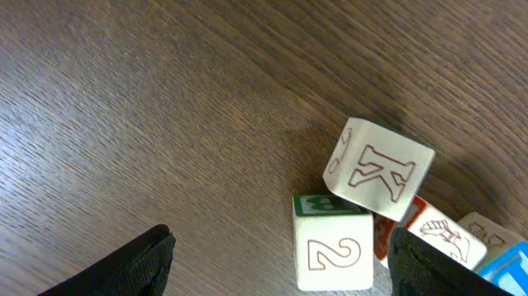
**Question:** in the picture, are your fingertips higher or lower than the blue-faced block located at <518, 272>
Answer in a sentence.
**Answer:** In the picture, the fingertips appear higher than the blue-faced block located at <518, 272>.

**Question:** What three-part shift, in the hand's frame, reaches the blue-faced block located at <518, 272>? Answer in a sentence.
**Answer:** Your fingertips get to the blue-faced block located at <518, 272> if you move the hand 9.2cm right, 2.2cm down and 0.7cm forward.

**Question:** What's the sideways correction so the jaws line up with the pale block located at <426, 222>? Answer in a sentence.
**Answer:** The TCP must translate sideways to align with the pale block located at <426, 222>, by 5.6cm right.

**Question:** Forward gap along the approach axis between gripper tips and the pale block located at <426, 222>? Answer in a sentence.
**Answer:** Depth-wise, along the approach, the pale block located at <426, 222> lies in front of the fingers by 1.4cm.

